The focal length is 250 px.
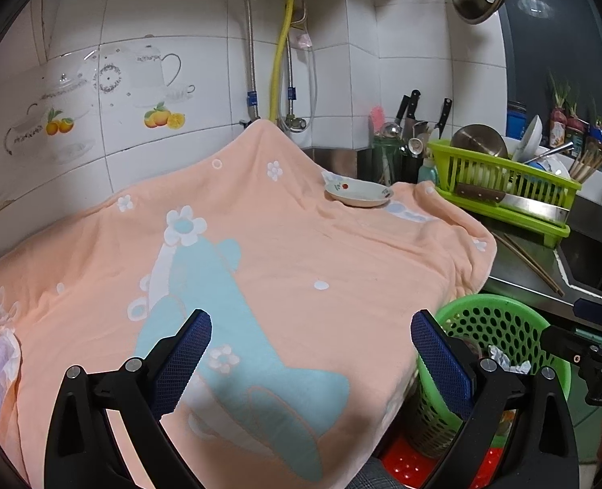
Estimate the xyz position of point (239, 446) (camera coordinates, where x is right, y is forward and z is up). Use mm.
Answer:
(-55, 157, -174)

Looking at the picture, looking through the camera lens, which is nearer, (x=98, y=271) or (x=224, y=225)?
(x=98, y=271)

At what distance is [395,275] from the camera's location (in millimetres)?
352

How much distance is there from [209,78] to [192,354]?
608mm

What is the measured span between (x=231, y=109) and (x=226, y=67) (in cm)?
11.8

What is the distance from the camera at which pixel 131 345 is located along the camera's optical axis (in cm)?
24.9

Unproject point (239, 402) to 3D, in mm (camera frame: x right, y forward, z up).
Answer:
(-60, 198, -151)

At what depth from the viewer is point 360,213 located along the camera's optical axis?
55.5cm

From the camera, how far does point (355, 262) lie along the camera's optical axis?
1.276 feet

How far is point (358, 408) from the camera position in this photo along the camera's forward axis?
0.617 feet

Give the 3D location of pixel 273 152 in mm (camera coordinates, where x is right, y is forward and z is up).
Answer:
(-67, 576, 224)

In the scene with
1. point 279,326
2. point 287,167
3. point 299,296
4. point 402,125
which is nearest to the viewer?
point 279,326

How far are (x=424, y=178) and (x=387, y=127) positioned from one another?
7.70 inches

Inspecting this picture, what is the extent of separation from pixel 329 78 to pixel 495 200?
600mm

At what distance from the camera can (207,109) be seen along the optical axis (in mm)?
498

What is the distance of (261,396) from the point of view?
20.5cm

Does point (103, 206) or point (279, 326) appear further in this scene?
point (103, 206)

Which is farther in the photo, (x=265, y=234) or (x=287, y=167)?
(x=287, y=167)

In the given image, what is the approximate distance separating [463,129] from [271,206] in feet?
1.819

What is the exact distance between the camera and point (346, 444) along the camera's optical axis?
159mm

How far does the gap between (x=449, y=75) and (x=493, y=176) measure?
1.486 ft

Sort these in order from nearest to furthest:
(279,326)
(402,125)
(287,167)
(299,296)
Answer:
(279,326) → (299,296) → (287,167) → (402,125)

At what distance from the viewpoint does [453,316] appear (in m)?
0.342
